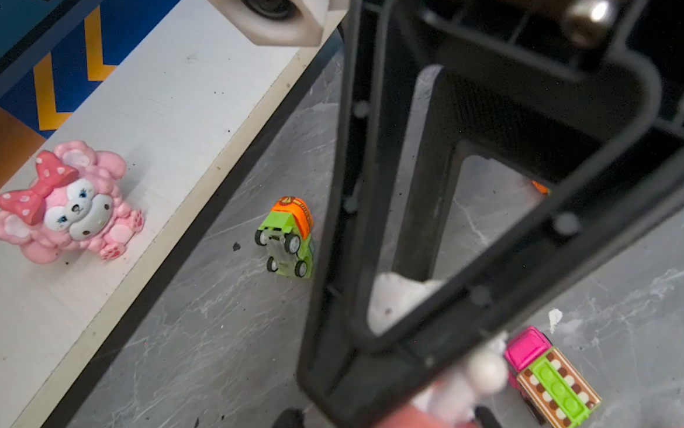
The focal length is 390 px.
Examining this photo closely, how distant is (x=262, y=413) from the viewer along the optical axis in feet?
0.854

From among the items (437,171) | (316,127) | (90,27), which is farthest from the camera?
(90,27)

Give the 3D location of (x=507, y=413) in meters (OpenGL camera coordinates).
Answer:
(0.090, -0.101, -0.206)

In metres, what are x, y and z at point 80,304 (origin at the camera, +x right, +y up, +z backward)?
(-0.161, -0.052, -0.269)

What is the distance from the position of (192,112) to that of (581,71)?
32.0cm

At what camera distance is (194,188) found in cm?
28.5

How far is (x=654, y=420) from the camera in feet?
0.592

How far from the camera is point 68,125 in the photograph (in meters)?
0.387

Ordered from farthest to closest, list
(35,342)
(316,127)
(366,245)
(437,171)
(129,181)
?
1. (316,127)
2. (129,181)
3. (35,342)
4. (437,171)
5. (366,245)

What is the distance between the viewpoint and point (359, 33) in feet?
0.214

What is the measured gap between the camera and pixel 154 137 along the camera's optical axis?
328 mm

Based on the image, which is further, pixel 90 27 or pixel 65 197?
pixel 90 27

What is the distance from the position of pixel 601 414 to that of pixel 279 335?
0.649 ft

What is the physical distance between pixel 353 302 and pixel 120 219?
249 mm

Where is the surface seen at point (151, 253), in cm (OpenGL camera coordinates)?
(-12.3, -2.4, -27.6)

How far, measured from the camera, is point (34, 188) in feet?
0.774

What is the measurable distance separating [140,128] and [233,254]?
0.405 ft

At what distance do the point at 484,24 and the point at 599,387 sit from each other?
0.691 ft

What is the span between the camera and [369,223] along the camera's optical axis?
67 mm

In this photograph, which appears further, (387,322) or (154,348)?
(154,348)

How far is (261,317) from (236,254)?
0.059m

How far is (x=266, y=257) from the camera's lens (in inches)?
12.44
